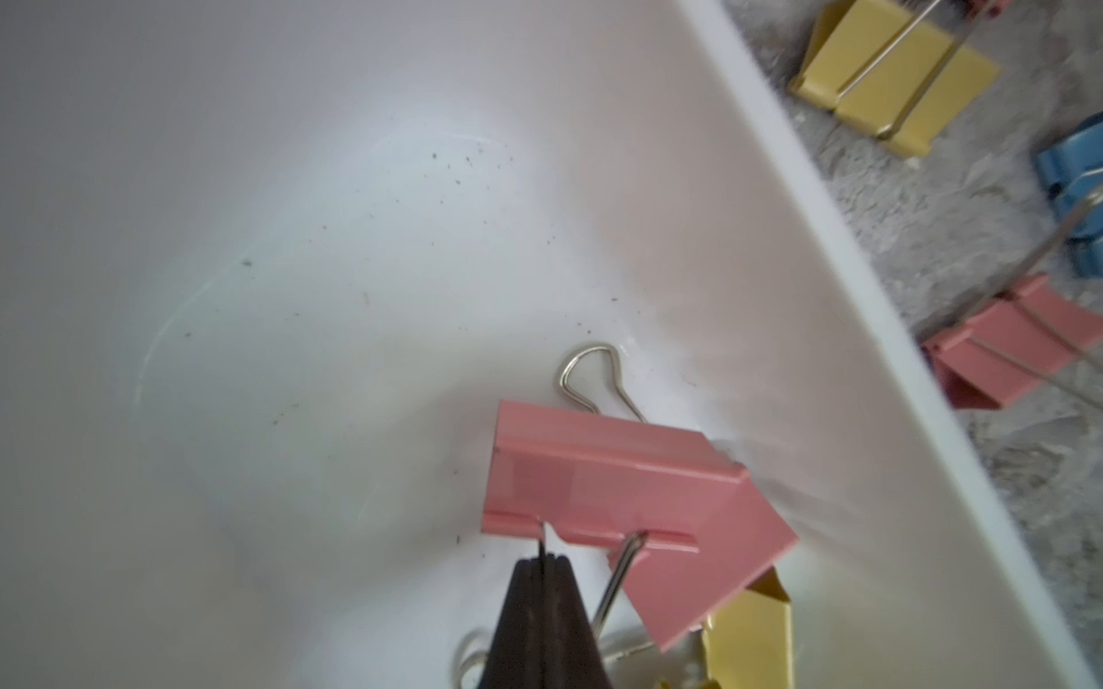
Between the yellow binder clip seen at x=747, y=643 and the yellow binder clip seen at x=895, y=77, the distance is 0.160 m.
